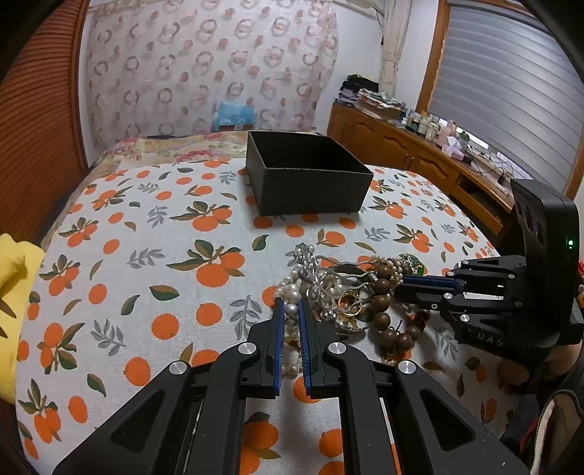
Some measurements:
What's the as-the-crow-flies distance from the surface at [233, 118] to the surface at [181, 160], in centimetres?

The distance is about 104.2 cm.

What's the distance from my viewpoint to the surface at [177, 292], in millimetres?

I'd say 157 mm.

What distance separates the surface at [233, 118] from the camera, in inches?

Estimated at 66.8 in.

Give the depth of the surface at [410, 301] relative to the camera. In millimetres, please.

Depth: 163 mm.

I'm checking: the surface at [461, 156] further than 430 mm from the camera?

Yes

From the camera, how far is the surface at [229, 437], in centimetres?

I'd say 4.1 cm.

